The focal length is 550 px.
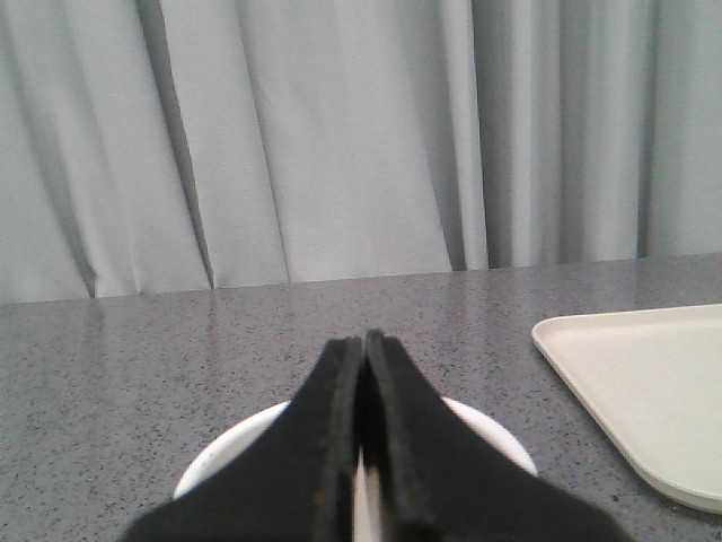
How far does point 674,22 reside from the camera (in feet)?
2.040

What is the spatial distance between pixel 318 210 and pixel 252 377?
0.875 ft

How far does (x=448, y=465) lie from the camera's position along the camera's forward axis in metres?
0.070

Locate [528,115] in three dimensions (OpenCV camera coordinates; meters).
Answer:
(0.185, -0.144, 0.616)

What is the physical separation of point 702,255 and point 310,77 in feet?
1.576

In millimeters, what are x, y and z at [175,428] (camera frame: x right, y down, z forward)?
(-118, 115, 351)

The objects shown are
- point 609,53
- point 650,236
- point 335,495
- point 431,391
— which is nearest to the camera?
point 335,495

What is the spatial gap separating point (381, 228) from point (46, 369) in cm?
35.7

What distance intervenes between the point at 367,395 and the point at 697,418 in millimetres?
284

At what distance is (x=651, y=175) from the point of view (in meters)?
0.664

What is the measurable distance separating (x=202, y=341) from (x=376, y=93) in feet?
1.040

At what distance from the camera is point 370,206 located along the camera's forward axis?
2.081 feet

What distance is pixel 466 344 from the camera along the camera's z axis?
43.9 cm

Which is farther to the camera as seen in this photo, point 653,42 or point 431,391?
point 653,42

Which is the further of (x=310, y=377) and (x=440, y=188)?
(x=440, y=188)

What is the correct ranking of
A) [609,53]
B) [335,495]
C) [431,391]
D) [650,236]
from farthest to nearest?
[650,236]
[609,53]
[431,391]
[335,495]

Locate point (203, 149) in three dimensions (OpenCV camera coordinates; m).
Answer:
(-0.173, -0.105, 0.607)

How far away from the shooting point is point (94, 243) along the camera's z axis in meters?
0.646

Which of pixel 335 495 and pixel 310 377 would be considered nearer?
pixel 335 495

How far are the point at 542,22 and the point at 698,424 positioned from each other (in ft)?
1.475

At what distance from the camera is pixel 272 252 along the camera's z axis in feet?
2.101

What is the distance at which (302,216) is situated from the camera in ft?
2.103

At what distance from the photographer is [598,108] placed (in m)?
0.621
